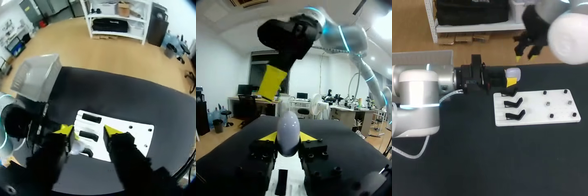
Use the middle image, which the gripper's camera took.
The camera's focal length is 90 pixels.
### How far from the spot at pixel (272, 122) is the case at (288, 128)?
0.52 metres.

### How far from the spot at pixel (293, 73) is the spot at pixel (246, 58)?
2.08 metres.

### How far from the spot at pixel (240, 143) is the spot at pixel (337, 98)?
1.93 metres.

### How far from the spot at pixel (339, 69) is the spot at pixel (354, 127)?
2.14 metres.

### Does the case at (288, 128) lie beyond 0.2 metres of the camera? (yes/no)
No.

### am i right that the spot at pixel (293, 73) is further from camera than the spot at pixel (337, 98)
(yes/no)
Yes.

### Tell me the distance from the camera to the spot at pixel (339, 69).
2.72 metres.

